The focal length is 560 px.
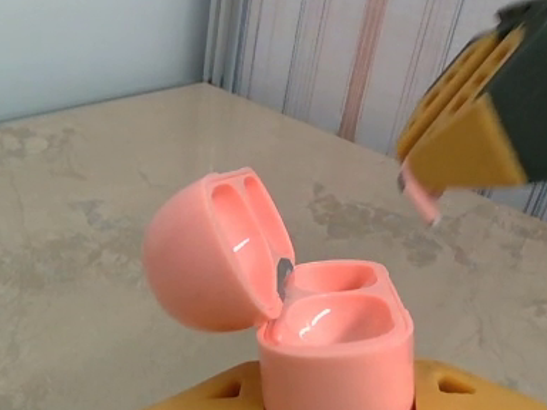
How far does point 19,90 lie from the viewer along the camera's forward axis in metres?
0.753

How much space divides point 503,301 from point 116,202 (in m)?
0.369

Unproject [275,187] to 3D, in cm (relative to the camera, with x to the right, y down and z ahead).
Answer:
(0.4, -2.0, 61.8)

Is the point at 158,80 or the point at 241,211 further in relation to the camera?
the point at 158,80

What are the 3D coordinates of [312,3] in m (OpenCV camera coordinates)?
(0.059, -0.301, 0.818)

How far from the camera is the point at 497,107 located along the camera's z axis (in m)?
0.179

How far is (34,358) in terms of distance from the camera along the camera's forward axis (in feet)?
1.195

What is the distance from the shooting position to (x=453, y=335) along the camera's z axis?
1.438 ft

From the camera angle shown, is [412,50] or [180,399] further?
[412,50]

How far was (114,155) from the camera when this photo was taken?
24.60 inches

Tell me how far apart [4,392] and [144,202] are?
23.6 cm

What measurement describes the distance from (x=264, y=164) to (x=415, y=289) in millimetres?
255

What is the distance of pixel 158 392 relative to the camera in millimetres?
353

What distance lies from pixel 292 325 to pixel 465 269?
0.489m

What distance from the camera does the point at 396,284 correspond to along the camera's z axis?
0.490 m

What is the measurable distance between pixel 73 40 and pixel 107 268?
1.490 ft

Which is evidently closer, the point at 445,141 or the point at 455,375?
the point at 455,375

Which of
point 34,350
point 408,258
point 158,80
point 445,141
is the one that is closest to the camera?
point 445,141

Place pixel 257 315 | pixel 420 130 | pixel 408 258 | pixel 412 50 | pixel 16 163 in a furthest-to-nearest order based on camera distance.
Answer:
pixel 412 50 > pixel 16 163 > pixel 408 258 > pixel 420 130 > pixel 257 315

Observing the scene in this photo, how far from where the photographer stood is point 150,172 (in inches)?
23.66

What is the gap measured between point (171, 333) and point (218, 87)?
1.844 feet

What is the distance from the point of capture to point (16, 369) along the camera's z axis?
0.355m

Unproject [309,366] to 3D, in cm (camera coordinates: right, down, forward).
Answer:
(0.4, 1.9, 6.6)
